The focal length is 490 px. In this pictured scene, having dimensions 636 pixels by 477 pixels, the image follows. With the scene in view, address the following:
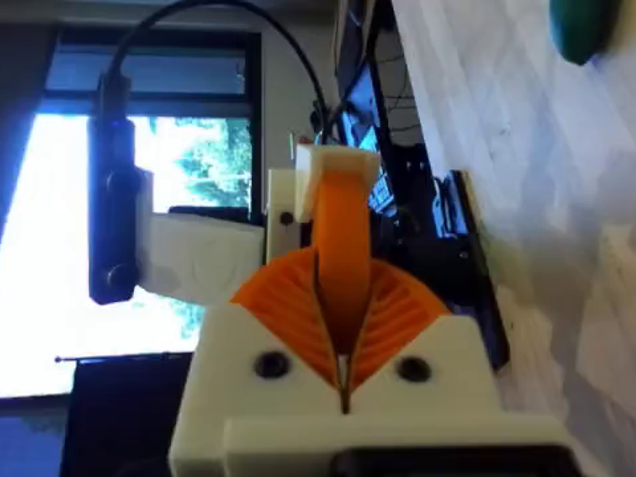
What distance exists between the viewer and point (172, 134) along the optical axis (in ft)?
9.825

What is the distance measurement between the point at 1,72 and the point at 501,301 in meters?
3.345

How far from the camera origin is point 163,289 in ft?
1.083

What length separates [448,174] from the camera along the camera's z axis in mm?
500

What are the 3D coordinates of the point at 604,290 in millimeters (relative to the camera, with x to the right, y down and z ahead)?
(167, 31, 277)

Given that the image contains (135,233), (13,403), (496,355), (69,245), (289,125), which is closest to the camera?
(135,233)

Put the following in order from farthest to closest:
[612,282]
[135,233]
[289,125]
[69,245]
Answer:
1. [289,125]
2. [69,245]
3. [135,233]
4. [612,282]

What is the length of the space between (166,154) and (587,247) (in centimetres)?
292.2

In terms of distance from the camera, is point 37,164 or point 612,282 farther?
point 37,164

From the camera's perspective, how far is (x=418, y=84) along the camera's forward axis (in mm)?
627

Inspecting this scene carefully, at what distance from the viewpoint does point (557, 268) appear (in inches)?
12.75

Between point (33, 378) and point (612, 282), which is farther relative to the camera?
point (33, 378)

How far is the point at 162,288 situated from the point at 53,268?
100.22 inches

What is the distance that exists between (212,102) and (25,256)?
1.365 m

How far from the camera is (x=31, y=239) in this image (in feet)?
8.465

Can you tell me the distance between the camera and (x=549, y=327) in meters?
0.335

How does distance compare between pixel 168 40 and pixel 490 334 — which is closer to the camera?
pixel 490 334

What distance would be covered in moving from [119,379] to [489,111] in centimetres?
194.0

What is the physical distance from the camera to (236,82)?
3.127m

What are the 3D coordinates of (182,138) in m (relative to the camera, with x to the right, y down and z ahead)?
(-0.830, -0.614, 2.991)

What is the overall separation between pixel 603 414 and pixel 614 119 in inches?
6.75

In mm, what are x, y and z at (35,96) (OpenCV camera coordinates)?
(-1639, -829, 2856)

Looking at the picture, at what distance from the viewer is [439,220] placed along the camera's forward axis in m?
0.522
